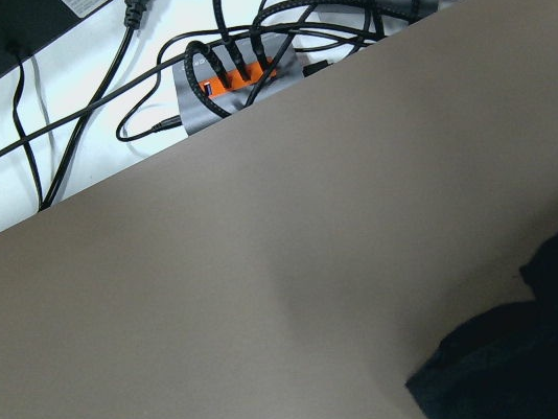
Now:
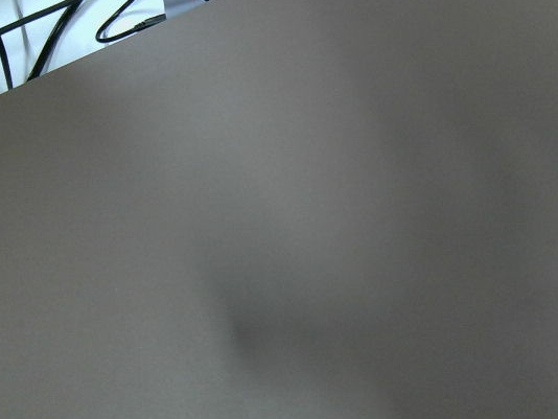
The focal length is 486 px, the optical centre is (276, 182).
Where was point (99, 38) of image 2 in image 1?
[120, 136]
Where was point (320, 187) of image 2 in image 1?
[331, 311]
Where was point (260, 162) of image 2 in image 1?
[274, 284]
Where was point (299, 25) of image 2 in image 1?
[306, 144]
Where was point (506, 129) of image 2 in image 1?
[510, 251]
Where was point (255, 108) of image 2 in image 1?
[267, 228]
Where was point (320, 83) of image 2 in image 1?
[328, 203]
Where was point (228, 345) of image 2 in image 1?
out of view
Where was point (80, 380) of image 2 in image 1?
out of view
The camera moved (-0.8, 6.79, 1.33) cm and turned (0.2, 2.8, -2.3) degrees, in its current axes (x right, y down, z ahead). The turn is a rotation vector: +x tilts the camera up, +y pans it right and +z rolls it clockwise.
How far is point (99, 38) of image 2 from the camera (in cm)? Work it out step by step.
In image 1: (120, 136)
Lens distortion: small
With the camera's turn undone = (120, 136) rotated by (-0.2, -2.8, 2.3) degrees = (95, 130)
Parallax in y = 130 − 38 = 92 px
Pixels from centre = 130 − 182 = -52 px
Depth = (focal length × move down − pixels from centre × move ahead) / parallax = (486 × 6.79 − (-52) × 1.33) / 92 = (3299.94 − (-69.16)) / 92 = 3369.1 / 92 = 36.6 cm
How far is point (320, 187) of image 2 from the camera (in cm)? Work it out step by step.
In image 1: (331, 311)
Lens distortion: small
With the camera's turn undone = (331, 311) rotated by (-0.2, -2.8, 2.3) degrees = (302, 314)
Parallax in y = 314 − 187 = 127 px
Pixels from centre = 314 − 182 = 132 px
Depth = (focal length × move down − pixels from centre × move ahead) / parallax = (486 × 6.79 − 132 × 1.33) / 127 = (3299.94 − 175.56) / 127 = 3124.38 / 127 = 24.6 cm
